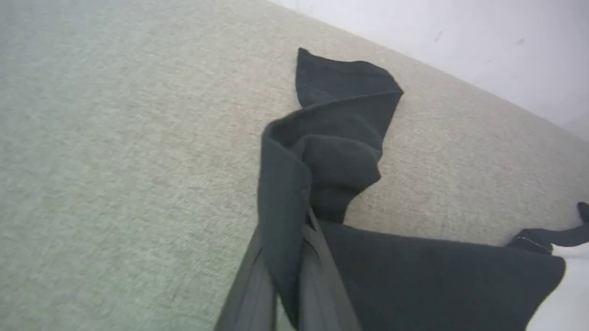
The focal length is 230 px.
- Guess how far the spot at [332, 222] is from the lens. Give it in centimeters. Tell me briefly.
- The camera sees the spot at [332, 222] at a depth of 14.4cm.
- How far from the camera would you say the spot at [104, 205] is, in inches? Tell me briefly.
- From the lens, the spot at [104, 205] is about 5.1in away.
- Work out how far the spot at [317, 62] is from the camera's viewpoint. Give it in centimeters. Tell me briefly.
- The z-distance from the camera to the spot at [317, 62] is 22.5cm.
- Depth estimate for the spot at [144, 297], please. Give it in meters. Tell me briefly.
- The spot at [144, 297] appears at a camera distance of 0.116m.
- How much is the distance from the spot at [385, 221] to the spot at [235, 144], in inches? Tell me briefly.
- The vector from the spot at [385, 221] to the spot at [235, 144] has a length of 4.5in.
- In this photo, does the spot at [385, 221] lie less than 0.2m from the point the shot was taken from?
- Yes
